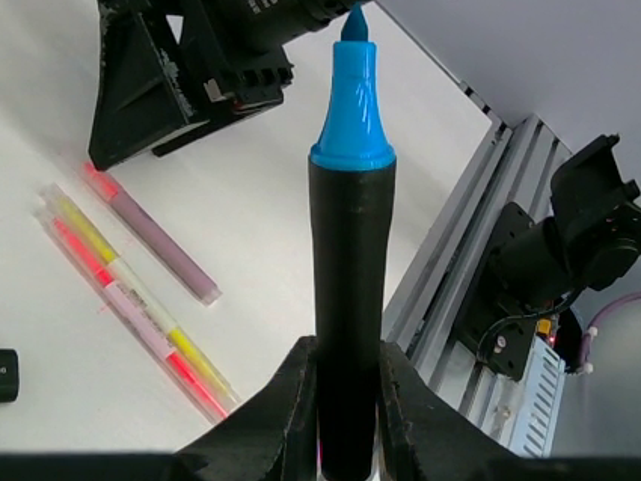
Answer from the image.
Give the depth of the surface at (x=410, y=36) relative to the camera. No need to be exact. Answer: 0.73 m
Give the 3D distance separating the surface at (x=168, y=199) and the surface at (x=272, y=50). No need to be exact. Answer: 0.12 m
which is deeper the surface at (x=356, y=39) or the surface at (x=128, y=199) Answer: the surface at (x=128, y=199)
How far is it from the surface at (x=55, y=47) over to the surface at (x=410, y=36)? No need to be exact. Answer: 0.46 m
